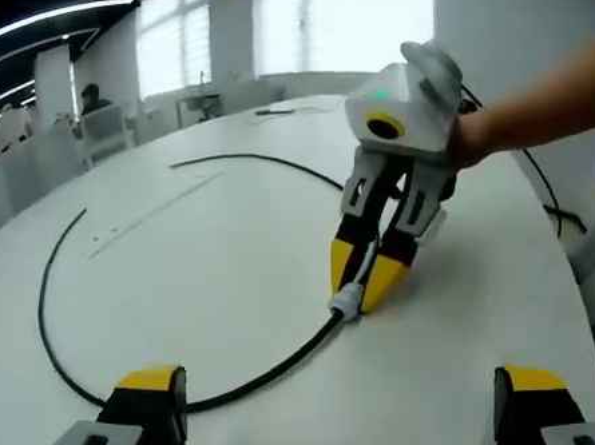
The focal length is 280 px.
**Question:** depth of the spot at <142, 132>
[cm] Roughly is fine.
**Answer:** ~297 centimeters

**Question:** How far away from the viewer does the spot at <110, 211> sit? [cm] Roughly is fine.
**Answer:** ~43 centimeters

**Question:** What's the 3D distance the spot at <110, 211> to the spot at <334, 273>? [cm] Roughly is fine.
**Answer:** ~43 centimeters

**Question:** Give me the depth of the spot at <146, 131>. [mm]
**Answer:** ~3004 millimeters

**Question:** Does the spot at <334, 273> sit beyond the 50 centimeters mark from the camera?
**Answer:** no

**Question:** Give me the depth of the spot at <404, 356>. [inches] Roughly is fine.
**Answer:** ~7 inches

